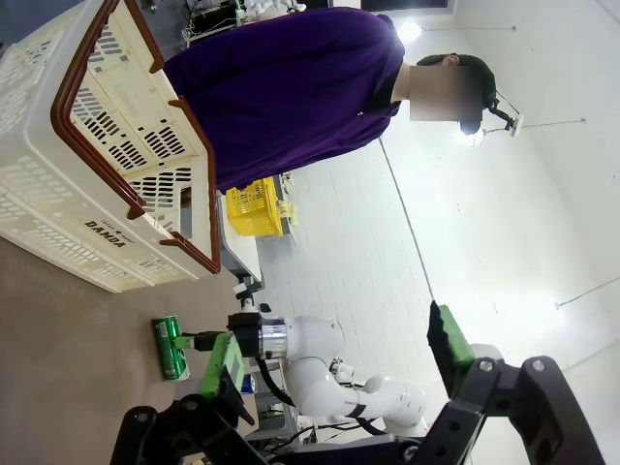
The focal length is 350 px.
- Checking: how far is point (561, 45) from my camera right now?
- ~347 cm.
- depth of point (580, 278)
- ~380 cm.
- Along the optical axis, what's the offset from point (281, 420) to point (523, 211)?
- ~153 cm.
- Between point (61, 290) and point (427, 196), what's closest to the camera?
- Point (61, 290).
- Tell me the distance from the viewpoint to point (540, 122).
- ~437 cm.
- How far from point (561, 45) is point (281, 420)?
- ~574 cm.
